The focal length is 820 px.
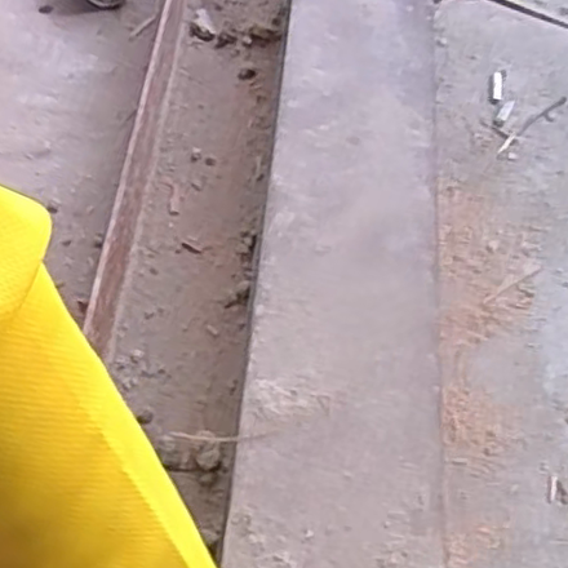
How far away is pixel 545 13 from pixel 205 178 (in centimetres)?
45.9

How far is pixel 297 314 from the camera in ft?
1.674

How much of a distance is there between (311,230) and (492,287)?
0.707 ft

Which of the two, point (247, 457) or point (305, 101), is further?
point (305, 101)

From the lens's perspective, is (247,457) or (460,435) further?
(460,435)

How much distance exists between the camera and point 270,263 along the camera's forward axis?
1.741ft

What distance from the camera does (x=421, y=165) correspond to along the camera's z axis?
58.2 centimetres

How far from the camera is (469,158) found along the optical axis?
0.775 metres

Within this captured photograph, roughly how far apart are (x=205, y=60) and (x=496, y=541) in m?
0.499

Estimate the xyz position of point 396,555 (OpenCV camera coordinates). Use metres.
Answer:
(0.060, 0.143, 0.435)

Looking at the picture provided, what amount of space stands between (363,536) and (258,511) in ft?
0.189

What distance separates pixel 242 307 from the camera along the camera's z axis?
2.078ft

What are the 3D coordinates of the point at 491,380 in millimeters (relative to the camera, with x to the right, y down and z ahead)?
(163, 76, 644)

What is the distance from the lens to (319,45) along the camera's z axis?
2.108ft

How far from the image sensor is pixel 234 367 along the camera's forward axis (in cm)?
60.5

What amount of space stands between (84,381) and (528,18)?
2.641 feet

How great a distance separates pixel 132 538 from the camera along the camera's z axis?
0.242 m

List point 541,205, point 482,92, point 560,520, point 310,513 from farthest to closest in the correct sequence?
point 482,92
point 541,205
point 560,520
point 310,513

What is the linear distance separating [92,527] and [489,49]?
29.50 inches

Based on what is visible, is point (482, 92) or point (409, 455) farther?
point (482, 92)

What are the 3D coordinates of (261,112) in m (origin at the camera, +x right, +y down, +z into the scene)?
(-0.020, -0.155, 0.740)

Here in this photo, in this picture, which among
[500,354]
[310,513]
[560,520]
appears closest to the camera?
[310,513]

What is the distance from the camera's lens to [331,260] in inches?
21.05
